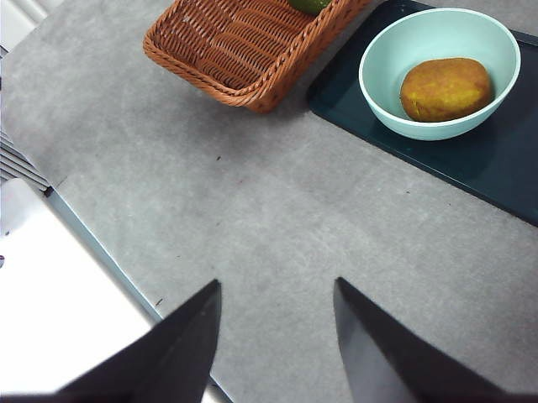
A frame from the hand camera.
Need the left-right offset of the orange-yellow fruit at (446, 89) wrt the fingertips. A rough figure will do.
Right 5 inches

Vertical offset of the orange-yellow fruit at (446, 89) w.r.t. gripper axis, gripper frame. A rough figure will do.
Up 2 inches

